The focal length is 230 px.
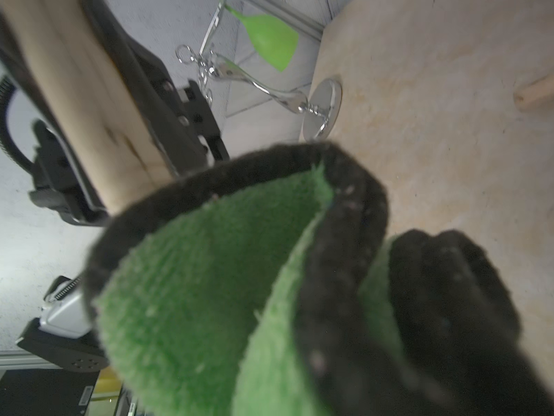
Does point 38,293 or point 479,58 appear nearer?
point 479,58

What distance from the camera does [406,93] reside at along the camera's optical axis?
1.140 feet

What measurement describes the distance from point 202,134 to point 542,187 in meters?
0.278

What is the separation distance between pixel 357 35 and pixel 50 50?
0.577 metres

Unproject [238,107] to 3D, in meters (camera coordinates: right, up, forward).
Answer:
(-0.107, 0.265, 0.686)

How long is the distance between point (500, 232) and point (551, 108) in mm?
106

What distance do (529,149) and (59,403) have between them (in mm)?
1100

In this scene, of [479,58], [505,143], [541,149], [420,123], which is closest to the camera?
[541,149]

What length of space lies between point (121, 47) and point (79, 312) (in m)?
0.327

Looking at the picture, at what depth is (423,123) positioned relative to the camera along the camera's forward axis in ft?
1.013

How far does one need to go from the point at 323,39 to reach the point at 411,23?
1.184 ft

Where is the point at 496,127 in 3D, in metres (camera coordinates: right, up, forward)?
(0.223, 0.076, 0.230)

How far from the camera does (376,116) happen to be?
1.309 feet

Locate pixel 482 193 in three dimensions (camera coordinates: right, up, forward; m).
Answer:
(0.212, 0.014, 0.230)

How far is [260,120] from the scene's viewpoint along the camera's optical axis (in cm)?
71.2

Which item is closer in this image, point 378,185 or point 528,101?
point 378,185

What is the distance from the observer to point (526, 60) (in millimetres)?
218

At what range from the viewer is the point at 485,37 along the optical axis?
257 millimetres

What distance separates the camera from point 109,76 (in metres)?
0.087

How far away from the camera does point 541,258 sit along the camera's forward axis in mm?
181

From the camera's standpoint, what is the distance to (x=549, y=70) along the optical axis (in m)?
0.200

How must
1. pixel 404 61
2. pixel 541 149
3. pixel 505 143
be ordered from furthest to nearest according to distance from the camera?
pixel 404 61 > pixel 505 143 > pixel 541 149

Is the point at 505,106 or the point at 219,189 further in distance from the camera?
the point at 505,106
